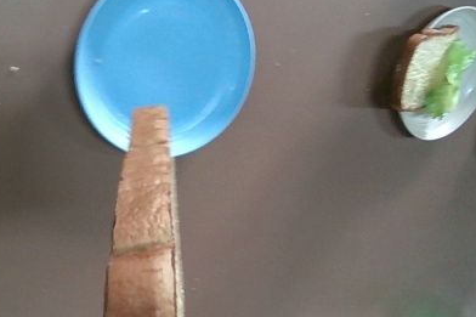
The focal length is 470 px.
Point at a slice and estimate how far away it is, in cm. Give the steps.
Location: (420, 63)
Edge pixels: (398, 110), (437, 28)
Apparent size = √((437 − 398)² + (110 − 28)²) = 91 px
True size ≈ 11.5 cm
Depth = focal length × true size ÷ apparent size = 470 × 11.5 ÷ 91 = 59.4 cm
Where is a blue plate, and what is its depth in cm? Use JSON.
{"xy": [166, 39], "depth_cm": 49.2}
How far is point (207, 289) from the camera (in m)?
0.66
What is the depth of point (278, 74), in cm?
58.0
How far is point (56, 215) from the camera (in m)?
0.52
